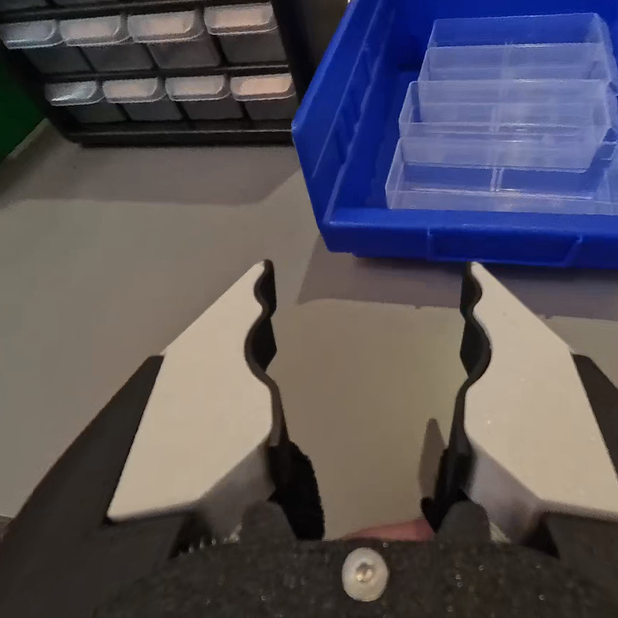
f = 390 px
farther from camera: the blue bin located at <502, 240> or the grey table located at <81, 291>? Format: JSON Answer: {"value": "grey table"}
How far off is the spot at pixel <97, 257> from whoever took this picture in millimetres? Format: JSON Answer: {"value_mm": 335}
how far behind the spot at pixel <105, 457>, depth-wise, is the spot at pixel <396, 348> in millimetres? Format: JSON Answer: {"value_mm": 151}
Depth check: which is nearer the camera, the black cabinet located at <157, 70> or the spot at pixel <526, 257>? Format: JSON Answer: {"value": "spot at pixel <526, 257>"}
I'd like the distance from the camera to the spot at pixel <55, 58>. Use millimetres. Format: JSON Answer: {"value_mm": 367}
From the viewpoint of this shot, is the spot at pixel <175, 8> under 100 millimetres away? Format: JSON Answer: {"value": false}
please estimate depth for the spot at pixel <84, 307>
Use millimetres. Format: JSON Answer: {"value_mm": 308}
